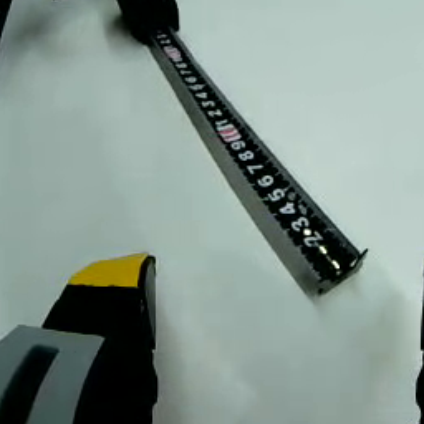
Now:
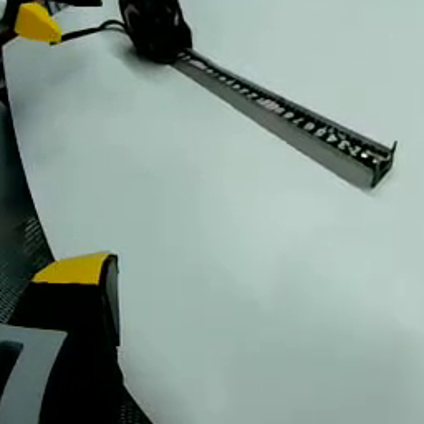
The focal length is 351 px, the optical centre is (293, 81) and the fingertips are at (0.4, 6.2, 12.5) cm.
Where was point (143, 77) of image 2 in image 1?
[114, 51]
